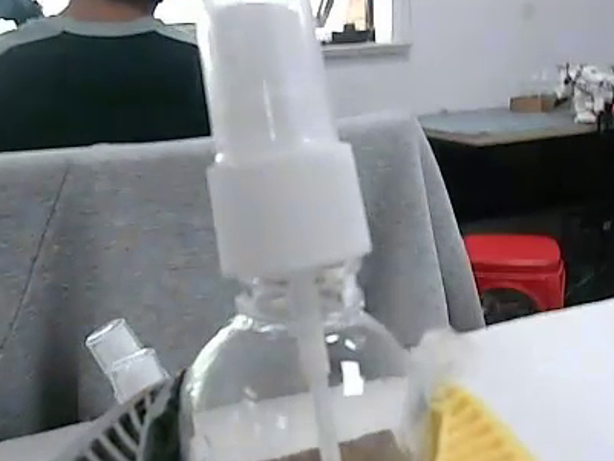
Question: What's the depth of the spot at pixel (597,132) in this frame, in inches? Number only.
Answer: 81.2

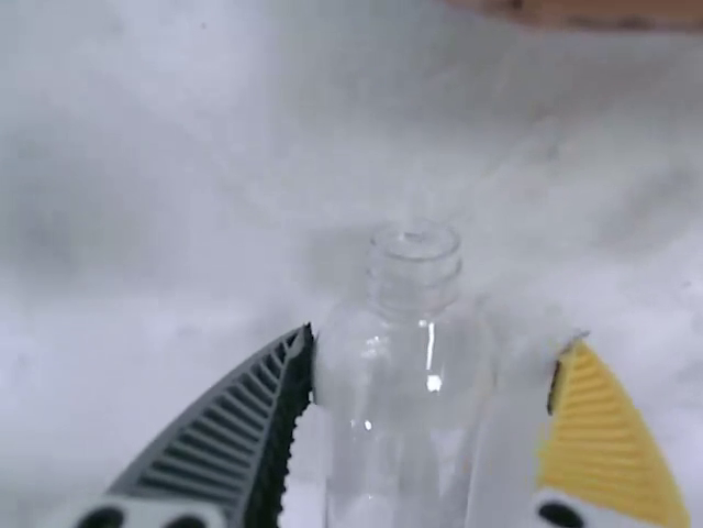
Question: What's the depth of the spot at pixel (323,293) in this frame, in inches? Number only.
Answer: 5.1

